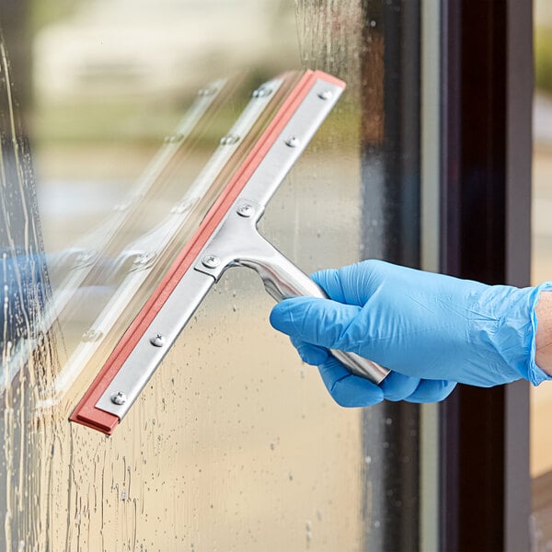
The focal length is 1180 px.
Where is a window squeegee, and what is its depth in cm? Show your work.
Pixel: (216, 242)
Edges: (97, 430), (324, 74)
Size in pixels = √((324 - 97)² + (430 - 74)²) = 422 px
Actual size ≈ 30.3 cm
Distance = focal length × actual size / size in pixels = 1180 × 30.3 / 422 = 84.7 cm
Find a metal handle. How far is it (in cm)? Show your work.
Pixel: (270, 270)
Edges: (223, 224), (383, 377)
Size in pixels = √((383 - 223)² + (377 - 224)²) = 221 px
Actual size ≈ 15.8 cm
Distance = focal length × actual size / size in pixels = 1180 × 15.8 / 221 = 84.4 cm
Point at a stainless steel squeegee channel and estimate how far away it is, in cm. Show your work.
Pixel: (222, 253)
Edges: (114, 413), (335, 85)
Size in pixels = √((335 - 114)² + (413 - 85)²) = 396 px
Actual size ≈ 27.9 cm
Distance = focal length × actual size / size in pixels = 1180 × 27.9 / 396 = 83.1 cm
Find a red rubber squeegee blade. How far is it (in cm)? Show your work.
Pixel: (188, 258)
Edges: (80, 423), (312, 73)
Size in pixels = √((312 - 80)² + (423 - 73)²) = 420 px
Actual size ≈ 29.5 cm
Distance = focal length × actual size / size in pixels = 1180 × 29.5 / 420 = 82.9 cm
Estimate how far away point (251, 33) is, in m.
0.970
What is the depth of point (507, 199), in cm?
112.2
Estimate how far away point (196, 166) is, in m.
0.920
